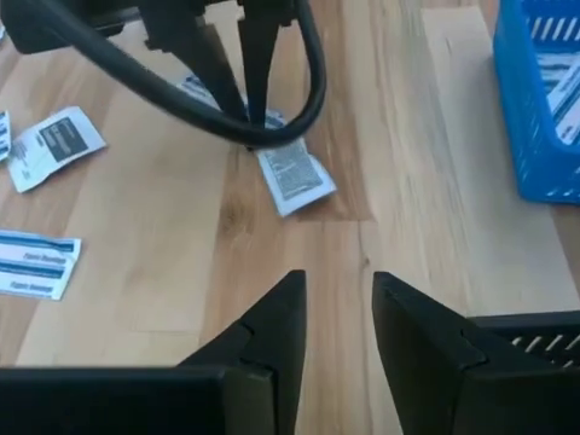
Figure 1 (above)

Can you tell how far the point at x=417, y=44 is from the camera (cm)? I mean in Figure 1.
27.3 centimetres.

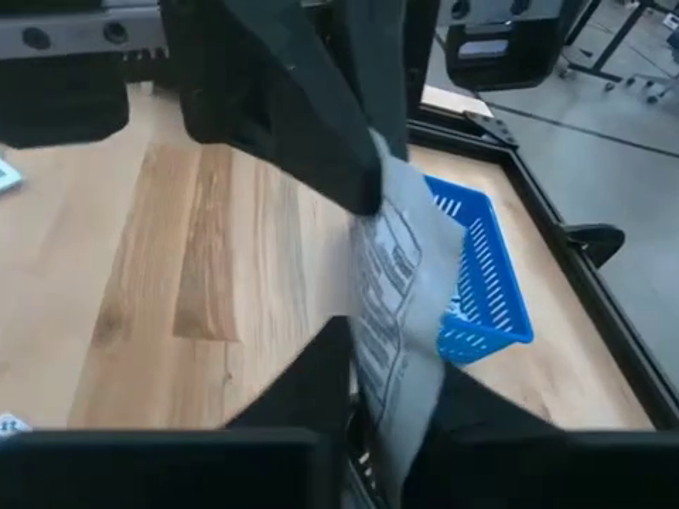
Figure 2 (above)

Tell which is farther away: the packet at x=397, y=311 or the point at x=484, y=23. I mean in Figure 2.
The point at x=484, y=23.

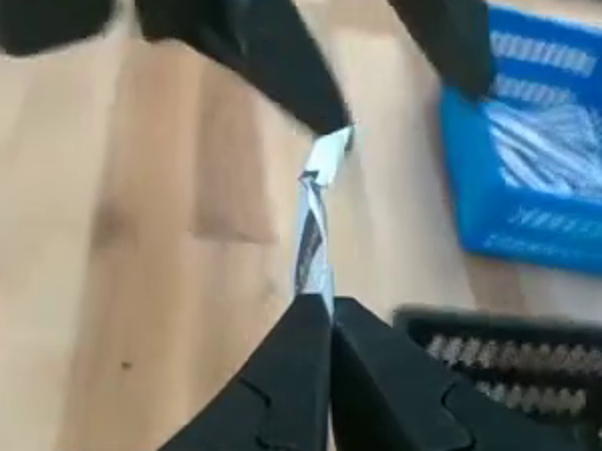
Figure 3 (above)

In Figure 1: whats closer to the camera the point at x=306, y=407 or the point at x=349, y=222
The point at x=306, y=407.

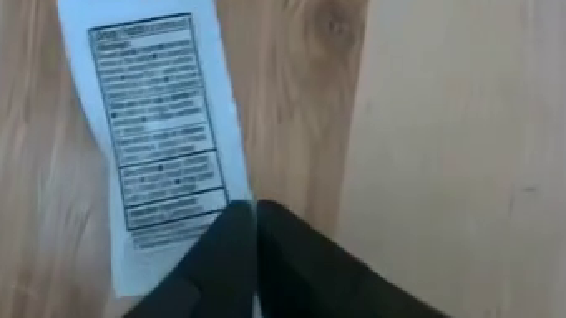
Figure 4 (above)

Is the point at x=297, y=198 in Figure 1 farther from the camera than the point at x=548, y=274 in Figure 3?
No.

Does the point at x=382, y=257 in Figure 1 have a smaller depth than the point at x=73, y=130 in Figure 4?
No.

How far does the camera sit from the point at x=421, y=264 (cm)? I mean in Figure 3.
31.3 centimetres.

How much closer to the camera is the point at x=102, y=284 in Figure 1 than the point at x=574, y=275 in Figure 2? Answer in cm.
24.9 centimetres.

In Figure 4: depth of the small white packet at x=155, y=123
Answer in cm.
10.3 centimetres.

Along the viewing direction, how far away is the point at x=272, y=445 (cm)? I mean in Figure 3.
6.1 centimetres.

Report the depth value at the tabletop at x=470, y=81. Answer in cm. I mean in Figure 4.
11.0 centimetres.

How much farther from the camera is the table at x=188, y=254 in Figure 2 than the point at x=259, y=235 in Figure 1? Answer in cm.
10.8 centimetres.

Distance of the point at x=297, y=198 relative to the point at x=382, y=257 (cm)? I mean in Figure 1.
5.4 centimetres.

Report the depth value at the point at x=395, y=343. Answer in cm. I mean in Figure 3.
8.8 centimetres.

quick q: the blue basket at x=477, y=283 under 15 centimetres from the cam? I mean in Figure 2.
No.

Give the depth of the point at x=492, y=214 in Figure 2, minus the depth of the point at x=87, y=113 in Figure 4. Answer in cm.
27.7 centimetres.

